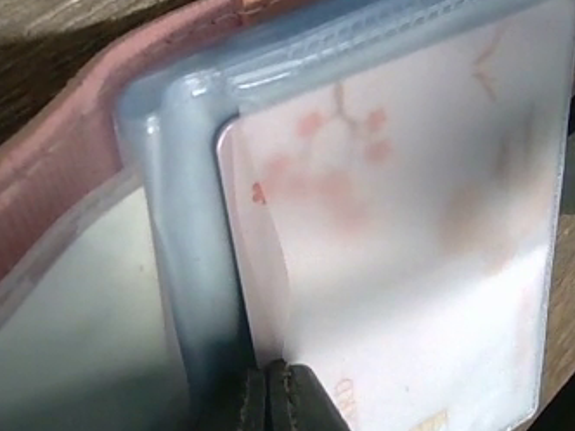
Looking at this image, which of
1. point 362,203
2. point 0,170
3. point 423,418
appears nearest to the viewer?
point 0,170

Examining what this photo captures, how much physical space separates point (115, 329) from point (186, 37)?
31 mm

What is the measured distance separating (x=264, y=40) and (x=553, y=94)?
48 millimetres

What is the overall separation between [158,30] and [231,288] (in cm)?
3.0

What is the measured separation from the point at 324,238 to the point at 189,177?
22mm

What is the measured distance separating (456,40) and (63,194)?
5.0 cm

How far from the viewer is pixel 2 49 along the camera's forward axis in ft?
0.194

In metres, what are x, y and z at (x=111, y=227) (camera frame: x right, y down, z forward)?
(-0.017, 0.001, 0.066)

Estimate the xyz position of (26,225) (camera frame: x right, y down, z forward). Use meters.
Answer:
(-0.024, 0.001, 0.062)

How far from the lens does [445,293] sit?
0.343 ft

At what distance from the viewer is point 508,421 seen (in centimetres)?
13.6

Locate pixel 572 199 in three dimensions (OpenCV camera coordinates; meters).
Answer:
(0.051, -0.003, 0.122)

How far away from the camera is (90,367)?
71 millimetres

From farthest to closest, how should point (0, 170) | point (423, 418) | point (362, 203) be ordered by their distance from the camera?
1. point (423, 418)
2. point (362, 203)
3. point (0, 170)

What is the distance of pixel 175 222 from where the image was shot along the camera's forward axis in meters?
0.070

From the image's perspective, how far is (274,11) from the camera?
2.92 inches

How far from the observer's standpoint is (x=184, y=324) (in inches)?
3.05

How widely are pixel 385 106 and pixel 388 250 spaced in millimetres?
21

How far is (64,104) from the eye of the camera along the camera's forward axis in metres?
0.063

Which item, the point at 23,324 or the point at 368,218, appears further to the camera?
the point at 368,218

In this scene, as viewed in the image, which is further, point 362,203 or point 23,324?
point 362,203

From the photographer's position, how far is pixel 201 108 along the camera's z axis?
0.218 ft
